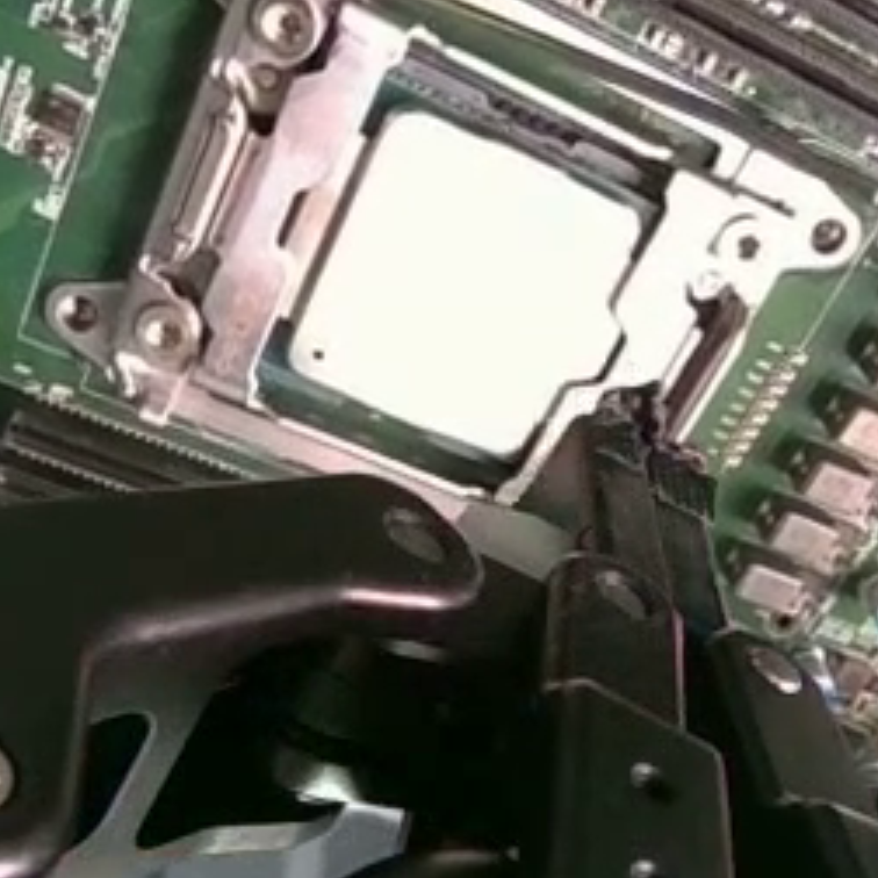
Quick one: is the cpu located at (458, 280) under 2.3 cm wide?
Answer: no
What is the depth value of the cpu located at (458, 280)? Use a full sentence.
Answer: Along the camera's viewing axis, the cpu located at (458, 280) is 19.3 cm out.
